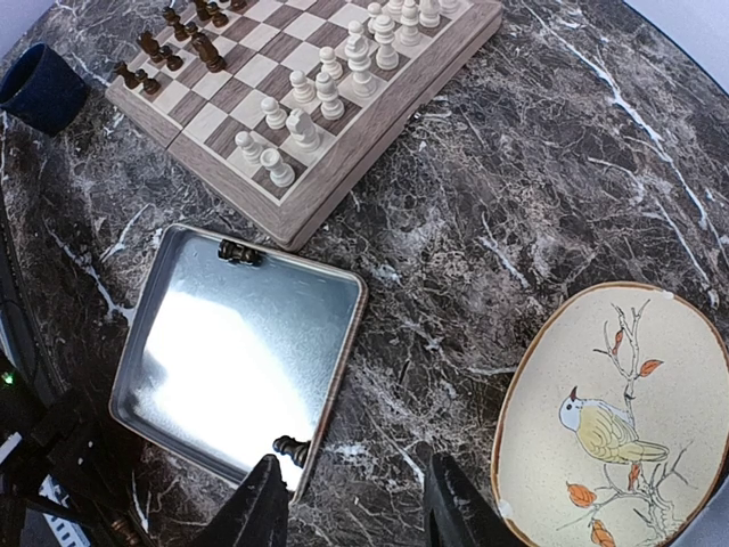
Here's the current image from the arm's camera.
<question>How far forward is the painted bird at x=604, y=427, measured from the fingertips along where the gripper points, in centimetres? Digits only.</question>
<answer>8.6</answer>
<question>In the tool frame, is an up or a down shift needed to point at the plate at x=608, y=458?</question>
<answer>down</answer>
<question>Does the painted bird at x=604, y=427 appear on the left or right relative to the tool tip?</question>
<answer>right</answer>
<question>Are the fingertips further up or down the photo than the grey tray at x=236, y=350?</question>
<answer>Down</answer>
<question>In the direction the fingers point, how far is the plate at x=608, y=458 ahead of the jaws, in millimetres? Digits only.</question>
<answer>72</answer>
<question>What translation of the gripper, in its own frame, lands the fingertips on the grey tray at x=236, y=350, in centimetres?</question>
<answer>left by 8.6; down by 7.8; forward by 15.7</answer>
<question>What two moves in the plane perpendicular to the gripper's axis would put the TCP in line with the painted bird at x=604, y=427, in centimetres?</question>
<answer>right by 16.8; down by 9.8</answer>
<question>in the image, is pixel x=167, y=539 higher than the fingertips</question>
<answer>No</answer>
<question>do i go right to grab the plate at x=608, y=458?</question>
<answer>Yes</answer>
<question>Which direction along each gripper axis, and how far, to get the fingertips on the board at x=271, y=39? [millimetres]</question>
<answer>left by 75; up by 146; forward by 296</answer>
